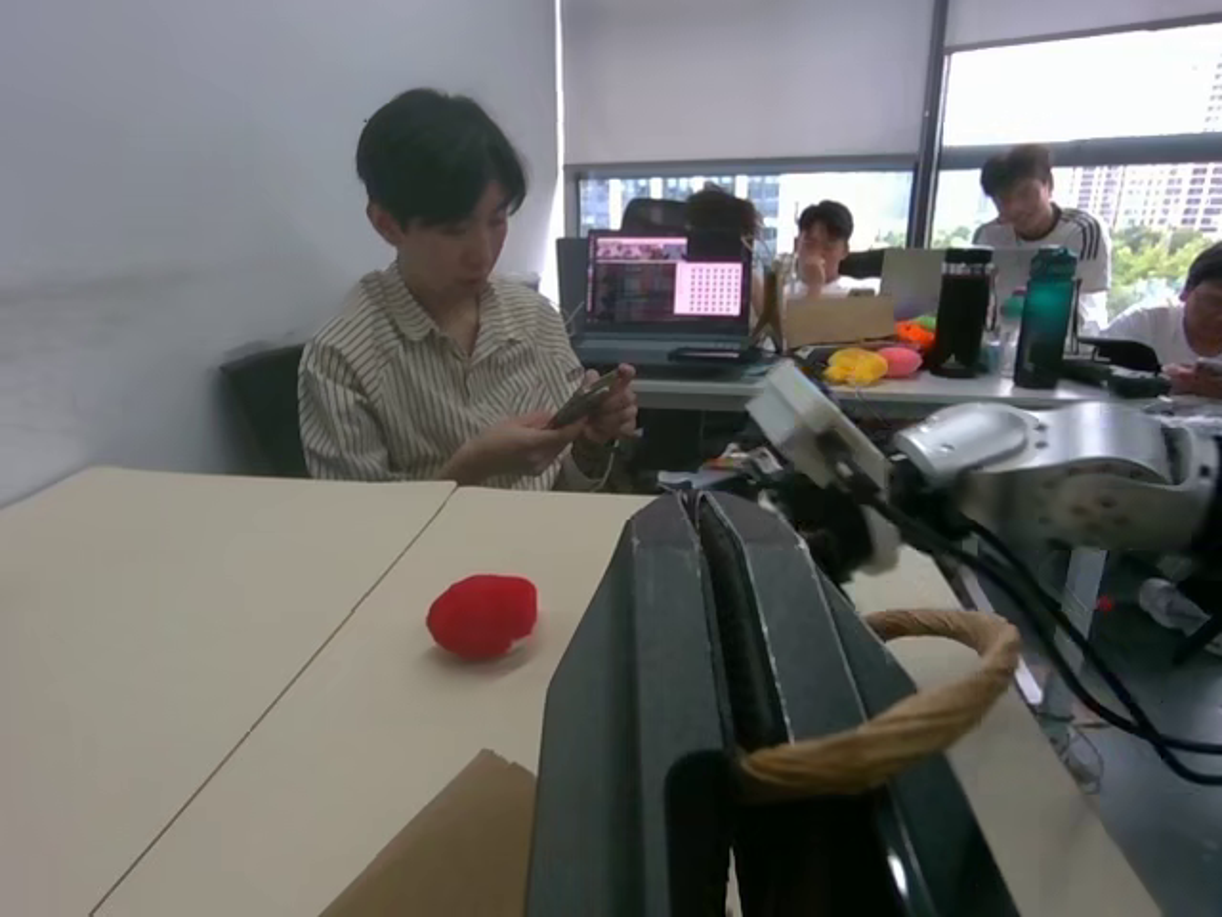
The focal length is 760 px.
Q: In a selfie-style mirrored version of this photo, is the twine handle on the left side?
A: Yes
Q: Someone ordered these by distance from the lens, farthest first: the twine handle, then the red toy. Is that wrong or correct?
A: Wrong
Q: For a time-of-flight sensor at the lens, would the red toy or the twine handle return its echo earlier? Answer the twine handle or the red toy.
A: The twine handle
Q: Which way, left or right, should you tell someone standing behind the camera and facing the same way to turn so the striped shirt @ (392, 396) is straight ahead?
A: Left
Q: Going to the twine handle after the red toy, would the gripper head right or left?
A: Right
